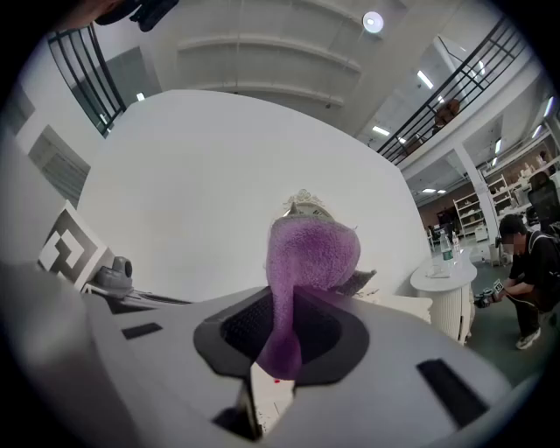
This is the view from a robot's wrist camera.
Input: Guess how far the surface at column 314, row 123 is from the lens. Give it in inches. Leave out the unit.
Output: 49.3
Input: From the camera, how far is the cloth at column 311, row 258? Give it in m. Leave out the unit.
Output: 0.094
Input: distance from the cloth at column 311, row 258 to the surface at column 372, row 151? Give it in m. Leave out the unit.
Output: 1.938
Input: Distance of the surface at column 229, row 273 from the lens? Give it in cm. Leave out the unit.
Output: 65.6
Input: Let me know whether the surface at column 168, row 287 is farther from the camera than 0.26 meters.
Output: yes
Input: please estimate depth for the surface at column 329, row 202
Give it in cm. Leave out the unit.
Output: 93.0
